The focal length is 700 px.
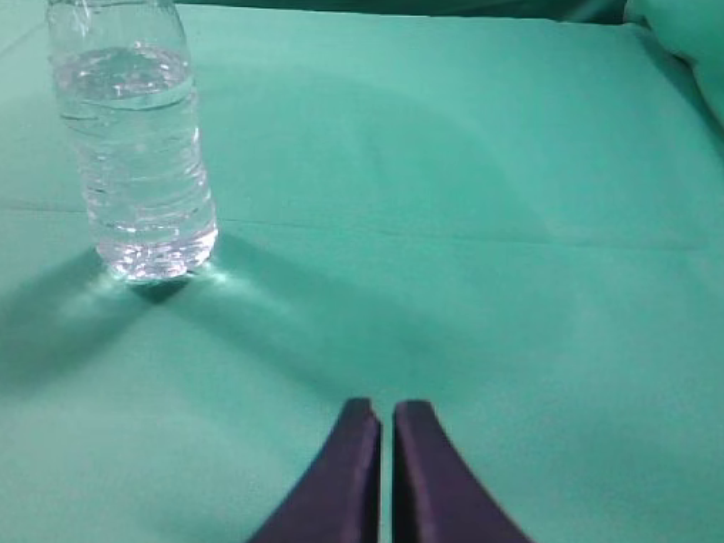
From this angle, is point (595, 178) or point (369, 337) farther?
point (595, 178)

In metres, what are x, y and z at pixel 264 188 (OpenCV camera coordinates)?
(-0.059, -0.050, 0.425)

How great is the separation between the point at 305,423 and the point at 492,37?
445mm

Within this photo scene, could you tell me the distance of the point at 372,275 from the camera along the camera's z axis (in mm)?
361

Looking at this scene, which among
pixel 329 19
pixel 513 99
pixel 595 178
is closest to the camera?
pixel 595 178

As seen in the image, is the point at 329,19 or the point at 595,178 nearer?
the point at 595,178

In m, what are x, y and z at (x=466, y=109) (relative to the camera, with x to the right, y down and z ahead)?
(0.077, -0.119, 0.506)

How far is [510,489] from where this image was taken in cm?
26.5

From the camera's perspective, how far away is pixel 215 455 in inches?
10.95

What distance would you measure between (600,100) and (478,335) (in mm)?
276

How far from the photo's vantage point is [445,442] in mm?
97

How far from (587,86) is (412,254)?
258 millimetres

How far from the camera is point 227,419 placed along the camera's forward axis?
0.29m

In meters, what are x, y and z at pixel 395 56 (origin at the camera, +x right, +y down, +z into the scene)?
(0.028, -0.182, 0.582)

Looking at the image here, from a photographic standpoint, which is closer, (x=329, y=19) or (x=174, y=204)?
(x=174, y=204)

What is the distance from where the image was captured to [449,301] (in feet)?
1.14

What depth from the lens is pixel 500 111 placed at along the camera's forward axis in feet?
1.65

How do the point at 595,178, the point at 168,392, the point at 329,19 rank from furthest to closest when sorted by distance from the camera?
the point at 329,19 → the point at 595,178 → the point at 168,392

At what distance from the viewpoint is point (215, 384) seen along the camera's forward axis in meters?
0.31

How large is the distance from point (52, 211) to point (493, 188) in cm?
25.9

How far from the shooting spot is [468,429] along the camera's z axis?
28.7cm

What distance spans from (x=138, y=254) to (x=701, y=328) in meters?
0.27

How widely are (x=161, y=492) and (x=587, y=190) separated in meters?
0.29
